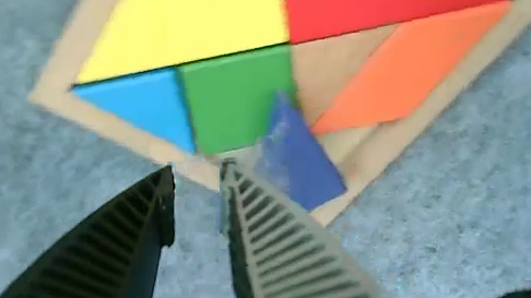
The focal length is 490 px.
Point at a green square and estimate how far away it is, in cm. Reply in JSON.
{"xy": [232, 90], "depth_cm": 16.1}
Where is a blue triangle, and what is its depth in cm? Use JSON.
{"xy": [144, 98], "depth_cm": 16.2}
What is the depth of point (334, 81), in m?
0.162
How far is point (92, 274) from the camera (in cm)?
9.1
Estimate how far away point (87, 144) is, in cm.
18.1
